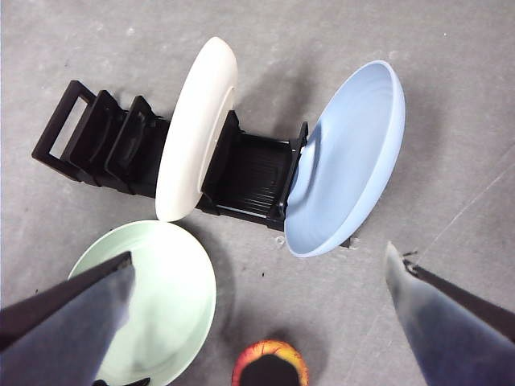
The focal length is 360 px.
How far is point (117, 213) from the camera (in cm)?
49.1
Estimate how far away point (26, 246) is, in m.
0.499
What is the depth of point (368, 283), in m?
0.396
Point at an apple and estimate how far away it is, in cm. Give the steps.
Position in the image: (269, 357)
Edge pixels: (236, 362), (304, 362)
Apparent span = 304 − 236 = 68 px
Real span ≈ 6.4 cm
Distance from the camera = focal length × real span / apparent span = 360 × 6.4 / 68 = 33.9 cm
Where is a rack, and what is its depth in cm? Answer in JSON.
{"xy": [97, 133], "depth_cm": 46.3}
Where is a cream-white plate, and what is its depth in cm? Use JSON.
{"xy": [197, 129], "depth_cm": 29.9}
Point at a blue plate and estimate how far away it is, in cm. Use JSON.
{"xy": [350, 161], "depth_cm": 36.0}
